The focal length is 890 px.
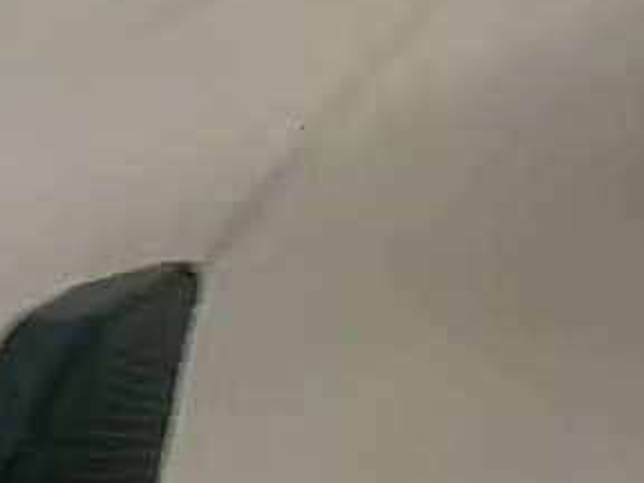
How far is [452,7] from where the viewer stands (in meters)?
0.293

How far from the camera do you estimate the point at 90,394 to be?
0.239ft

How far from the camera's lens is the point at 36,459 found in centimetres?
6.5

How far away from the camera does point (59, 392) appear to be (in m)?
0.069

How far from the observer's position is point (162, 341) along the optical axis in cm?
9.2

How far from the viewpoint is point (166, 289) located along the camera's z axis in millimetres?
96

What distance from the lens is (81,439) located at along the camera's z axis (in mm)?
71
